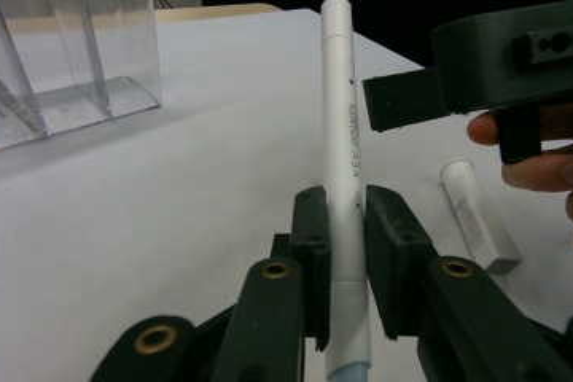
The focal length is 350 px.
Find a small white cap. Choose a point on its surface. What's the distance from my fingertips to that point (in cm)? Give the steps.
Where the fingertips would meet: pixel (346, 214), depth ≈ 11.4 cm
Small white cap: pixel (478, 215), depth ≈ 22.8 cm
Forward = object depth - fingertip depth = 22.8 - 11.4 = 11.4 cm
Right of the fingertips ≈ 9.7 cm
Down from the fingertips ≈ 0.9 cm
Distance = √(forward² + right² + down²) = √(11.4² + 9.7² + 0.9²) = 15.0 cm
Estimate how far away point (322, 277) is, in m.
0.07
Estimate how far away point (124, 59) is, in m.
0.23
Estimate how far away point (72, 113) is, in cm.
23.0
